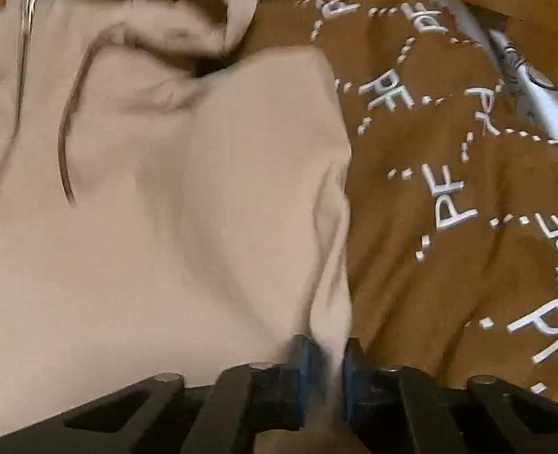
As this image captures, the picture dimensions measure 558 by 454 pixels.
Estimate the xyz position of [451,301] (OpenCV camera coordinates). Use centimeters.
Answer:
(6.9, 3.0, 16.2)

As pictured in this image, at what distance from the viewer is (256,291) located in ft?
0.585

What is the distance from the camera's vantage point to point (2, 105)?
0.875 feet

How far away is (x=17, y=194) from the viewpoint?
0.239 metres

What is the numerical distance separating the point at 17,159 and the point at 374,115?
23.5 cm

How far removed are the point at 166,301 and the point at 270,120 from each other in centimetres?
10.9

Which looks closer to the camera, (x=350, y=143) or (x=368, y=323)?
(x=368, y=323)

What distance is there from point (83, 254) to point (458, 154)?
0.209 metres

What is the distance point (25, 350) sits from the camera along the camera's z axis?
175 mm

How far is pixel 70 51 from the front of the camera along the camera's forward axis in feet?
0.883

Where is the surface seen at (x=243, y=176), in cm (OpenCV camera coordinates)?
(-1.8, -2.6, 21.8)

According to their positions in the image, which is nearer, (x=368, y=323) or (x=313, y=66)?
(x=368, y=323)

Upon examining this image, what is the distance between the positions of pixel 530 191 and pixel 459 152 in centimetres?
4.4

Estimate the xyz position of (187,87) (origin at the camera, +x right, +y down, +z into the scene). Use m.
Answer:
(-0.062, -0.091, 0.272)

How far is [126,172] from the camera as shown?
0.244m

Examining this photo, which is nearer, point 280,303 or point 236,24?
point 280,303

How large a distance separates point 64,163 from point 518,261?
26.0 centimetres

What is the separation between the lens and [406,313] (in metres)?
0.165

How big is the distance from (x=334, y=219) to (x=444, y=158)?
76mm

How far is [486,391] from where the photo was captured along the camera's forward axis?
7.7 cm

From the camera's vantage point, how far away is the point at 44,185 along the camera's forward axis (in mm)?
242

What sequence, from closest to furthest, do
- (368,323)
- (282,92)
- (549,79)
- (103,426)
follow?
(103,426) → (368,323) → (282,92) → (549,79)

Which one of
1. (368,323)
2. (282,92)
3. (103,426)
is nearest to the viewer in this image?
(103,426)
